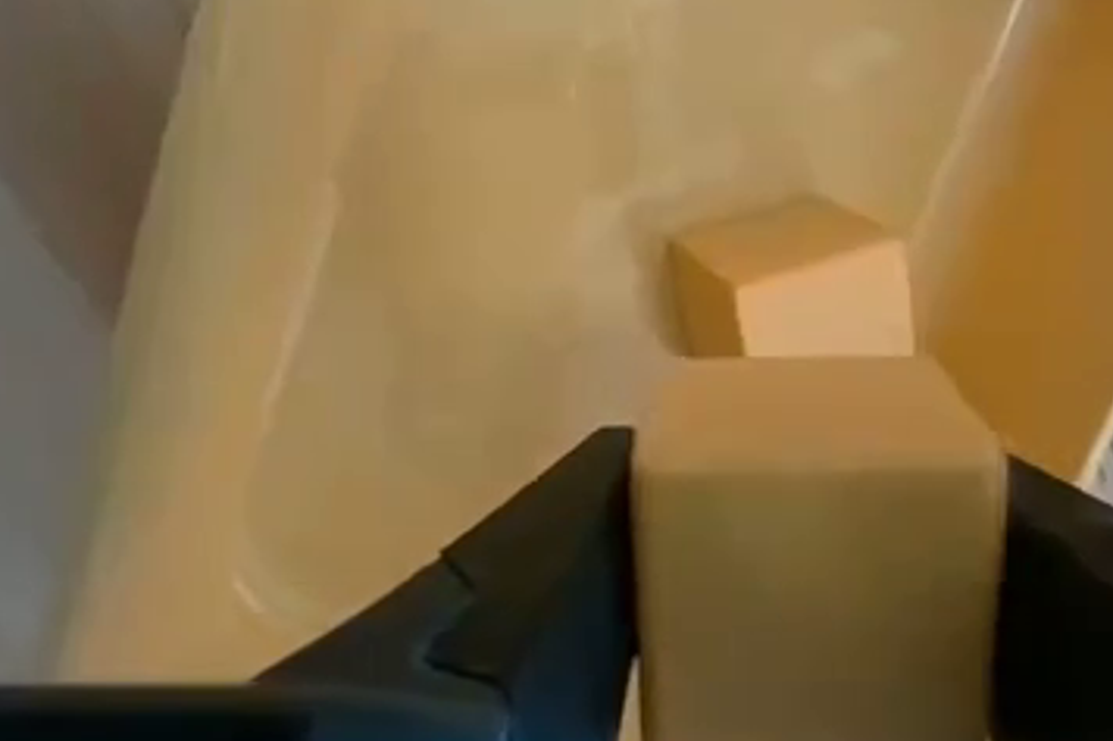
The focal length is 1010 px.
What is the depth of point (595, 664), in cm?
7.9
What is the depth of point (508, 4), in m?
0.16
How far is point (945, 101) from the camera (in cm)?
18.5
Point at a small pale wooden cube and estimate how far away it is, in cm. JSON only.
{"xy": [808, 570], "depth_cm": 8.2}
